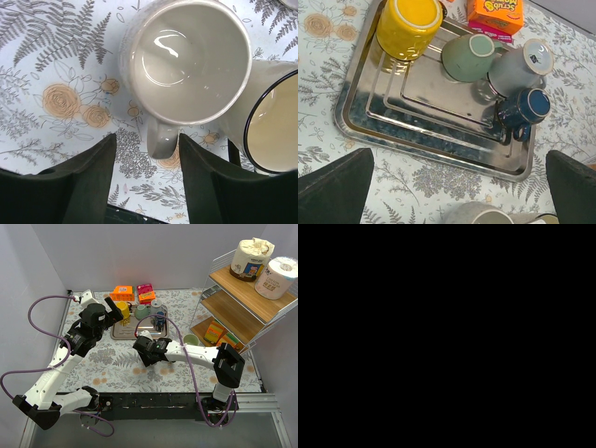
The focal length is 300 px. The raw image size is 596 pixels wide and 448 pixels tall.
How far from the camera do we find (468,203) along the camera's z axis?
43.0cm

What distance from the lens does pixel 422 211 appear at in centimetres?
44.7

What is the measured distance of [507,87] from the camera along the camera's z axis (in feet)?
1.760

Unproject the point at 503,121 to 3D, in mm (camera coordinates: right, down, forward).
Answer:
(104, 17, 533)

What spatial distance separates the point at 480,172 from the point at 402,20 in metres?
0.272

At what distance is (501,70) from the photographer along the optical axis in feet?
1.741

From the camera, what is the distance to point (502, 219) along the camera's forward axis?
0.404 metres

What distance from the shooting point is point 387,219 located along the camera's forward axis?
1.393 feet

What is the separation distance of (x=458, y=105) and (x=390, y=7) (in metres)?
0.194

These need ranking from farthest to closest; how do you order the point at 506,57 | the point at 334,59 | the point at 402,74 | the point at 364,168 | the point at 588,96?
1. the point at 588,96
2. the point at 506,57
3. the point at 402,74
4. the point at 334,59
5. the point at 364,168

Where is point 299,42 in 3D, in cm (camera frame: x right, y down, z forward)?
(-21.5, -10.1, 44.1)

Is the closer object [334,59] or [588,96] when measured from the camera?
[334,59]

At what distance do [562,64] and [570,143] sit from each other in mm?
179

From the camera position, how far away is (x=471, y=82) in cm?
54.1

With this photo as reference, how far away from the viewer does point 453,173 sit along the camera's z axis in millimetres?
482

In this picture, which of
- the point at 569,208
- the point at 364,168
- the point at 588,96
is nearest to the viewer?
the point at 569,208

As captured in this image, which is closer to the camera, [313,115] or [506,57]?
[313,115]

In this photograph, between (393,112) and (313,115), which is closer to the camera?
(313,115)

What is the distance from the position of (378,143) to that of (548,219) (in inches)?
10.91

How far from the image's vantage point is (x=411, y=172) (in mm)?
456

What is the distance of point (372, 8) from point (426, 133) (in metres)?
0.221

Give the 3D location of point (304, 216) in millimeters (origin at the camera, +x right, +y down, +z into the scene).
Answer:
(-42, 31, 87)

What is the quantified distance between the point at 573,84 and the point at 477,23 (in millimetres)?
261
